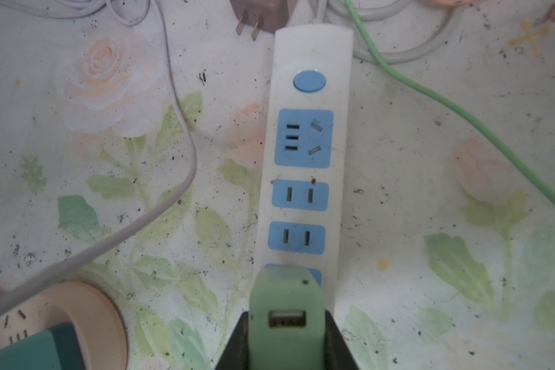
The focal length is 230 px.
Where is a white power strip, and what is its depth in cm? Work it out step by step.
Pixel: (307, 139)
Edges: (263, 162), (343, 169)
Size in the image = √((343 - 263)² + (169 - 162)²) = 80 px
Real size ≈ 4.9 cm
Distance from the camera = focal length × real size / size in the image = 230 × 4.9 / 80 = 14.1 cm
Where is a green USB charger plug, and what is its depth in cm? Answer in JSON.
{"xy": [286, 306], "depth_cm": 7.5}
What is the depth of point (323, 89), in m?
0.139
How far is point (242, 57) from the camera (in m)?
0.179
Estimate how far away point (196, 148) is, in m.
0.179
